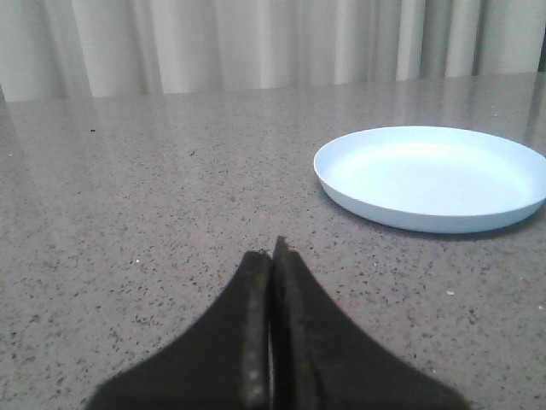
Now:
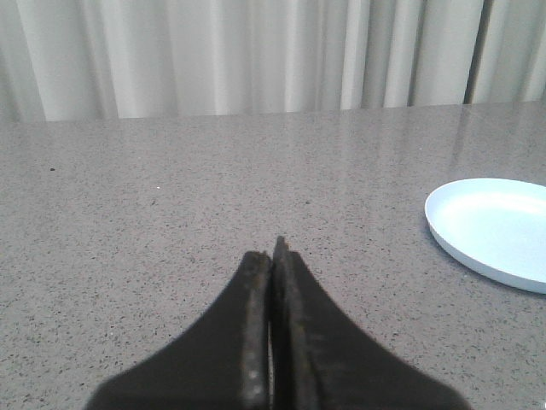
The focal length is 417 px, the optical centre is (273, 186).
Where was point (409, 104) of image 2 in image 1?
[474, 73]
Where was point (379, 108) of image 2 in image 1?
[439, 78]
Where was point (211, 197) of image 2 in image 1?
[254, 149]
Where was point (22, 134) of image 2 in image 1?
[68, 107]
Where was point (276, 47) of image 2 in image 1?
[326, 13]
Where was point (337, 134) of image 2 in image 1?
[394, 99]
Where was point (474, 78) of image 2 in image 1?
out of view
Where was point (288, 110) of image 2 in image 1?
[338, 82]
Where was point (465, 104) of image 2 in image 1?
[540, 72]
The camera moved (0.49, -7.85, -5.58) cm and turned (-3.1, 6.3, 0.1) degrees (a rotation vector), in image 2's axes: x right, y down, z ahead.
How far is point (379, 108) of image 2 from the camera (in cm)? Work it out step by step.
Same point in image 1: (439, 78)
Lens distortion: small
Corrected for the turn = (439, 78) rotated by (3.1, -6.3, -0.1) degrees = (390, 58)
Disparity in y = 58 - 108 = -50 px
Pixels from centre = 58 - 186 = -128 px
Depth = (focal length * move down - pixels from centre * move ahead) / disparity = (417 * (-7.85) - (-128) * (-5.58)) / (-50) = (-3273.45 - 714.24) / (-50) = -3987.69 / (-50) = 79.8 cm
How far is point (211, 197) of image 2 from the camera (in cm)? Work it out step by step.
Same point in image 1: (254, 149)
Lens distortion: small
Corrected for the turn = (254, 149) rotated by (3.1, -6.3, -0.1) degrees = (207, 126)
Disparity in y = 126 - 197 = -71 px
Pixels from centre = 126 - 186 = -60 px
Depth = (focal length * move down - pixels from centre * move ahead) / disparity = (417 * (-7.85) - (-60) * (-5.58)) / (-71) = (-3273.45 - 334.8) / (-71) = -3608.25 / (-71) = 50.8 cm
